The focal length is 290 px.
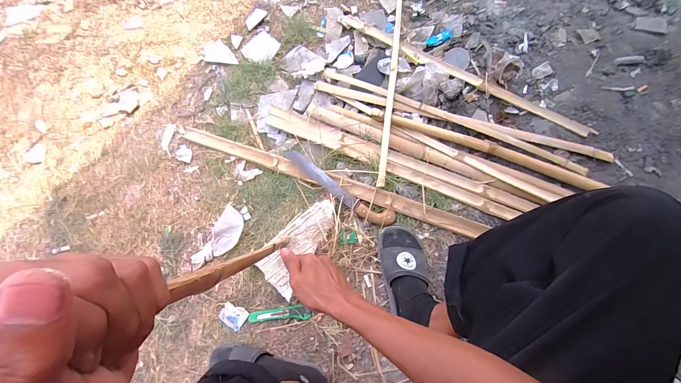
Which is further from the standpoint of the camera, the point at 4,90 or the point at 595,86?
the point at 4,90

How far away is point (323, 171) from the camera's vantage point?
0.762m

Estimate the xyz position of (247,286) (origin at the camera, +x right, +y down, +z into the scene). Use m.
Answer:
(-0.225, 0.229, 0.708)

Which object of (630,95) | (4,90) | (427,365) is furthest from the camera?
(4,90)

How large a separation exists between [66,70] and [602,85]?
1634mm

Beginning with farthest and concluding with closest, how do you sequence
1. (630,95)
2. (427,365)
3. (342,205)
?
(630,95) > (342,205) > (427,365)

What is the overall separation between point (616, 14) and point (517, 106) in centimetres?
51.9

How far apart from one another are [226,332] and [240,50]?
81.5 cm

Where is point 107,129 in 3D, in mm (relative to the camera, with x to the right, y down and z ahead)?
(-703, -188, 888)

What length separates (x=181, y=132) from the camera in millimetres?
862

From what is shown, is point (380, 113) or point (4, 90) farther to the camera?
point (4, 90)

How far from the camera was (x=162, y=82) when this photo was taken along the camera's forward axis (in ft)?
3.049

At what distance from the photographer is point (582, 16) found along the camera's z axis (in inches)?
36.46

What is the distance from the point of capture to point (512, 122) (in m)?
0.807

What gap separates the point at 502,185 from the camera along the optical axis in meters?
0.720

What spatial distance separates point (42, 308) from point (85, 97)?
1151 millimetres

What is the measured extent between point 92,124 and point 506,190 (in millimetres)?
1186

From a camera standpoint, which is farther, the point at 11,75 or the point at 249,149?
the point at 11,75

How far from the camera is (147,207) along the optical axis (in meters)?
0.793

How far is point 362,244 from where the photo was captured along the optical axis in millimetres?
720

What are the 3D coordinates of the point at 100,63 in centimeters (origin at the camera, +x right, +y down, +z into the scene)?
(-78.5, -41.9, 96.0)

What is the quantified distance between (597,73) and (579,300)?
864 mm

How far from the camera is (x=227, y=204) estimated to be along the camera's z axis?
0.778m
